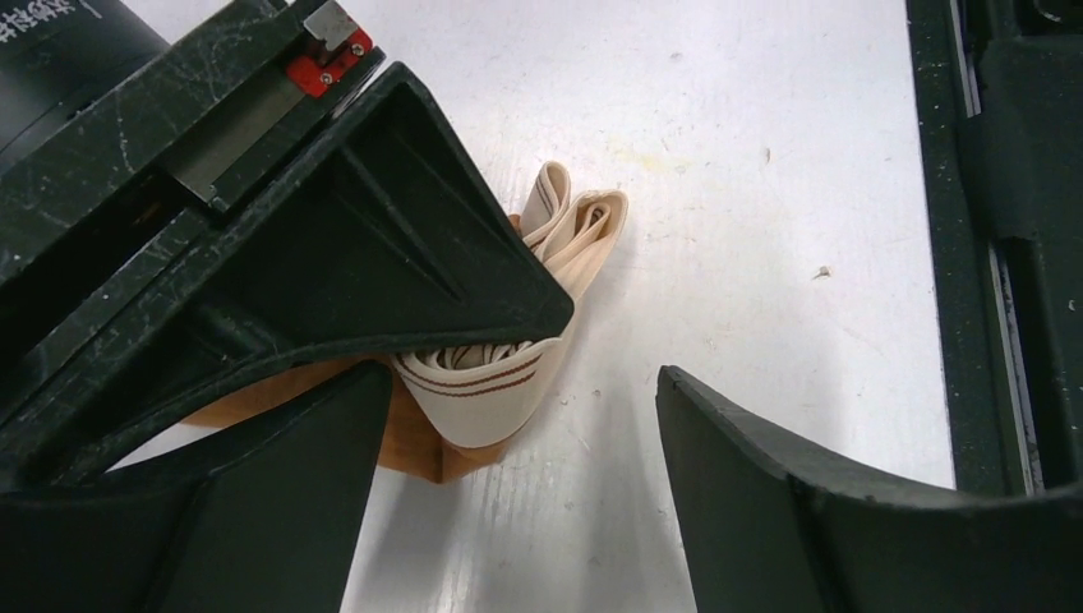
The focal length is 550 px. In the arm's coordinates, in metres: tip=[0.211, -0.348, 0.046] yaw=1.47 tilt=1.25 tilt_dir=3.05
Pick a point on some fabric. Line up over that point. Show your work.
Fabric: pixel (468, 392)
Where the gripper would land: (519, 376)
Gap right in the picture: about -0.012 m
Gap up in the picture: about -0.006 m
Picture right, in the arm's axes = (cos(yaw), sin(yaw)) = (cos(1.47), sin(1.47)) = (0.101, 0.995)
Picture up, in the arm's axes = (-sin(yaw), cos(yaw)) = (-0.995, 0.101)
Move = gap right * picture right + gap up * picture up = -0.012 * (0.101, 0.995) + (-0.006) * (-0.995, 0.101) = (0.005, -0.013) m
Target = tip + move = (0.211, -0.348) + (0.005, -0.013) = (0.216, -0.361) m
Length of the move = sqrt(0.005^2 + (-0.013)^2) = 0.014 m
Lined up before moving (within 0.02 m)? 0.014 < 0.02, so yes
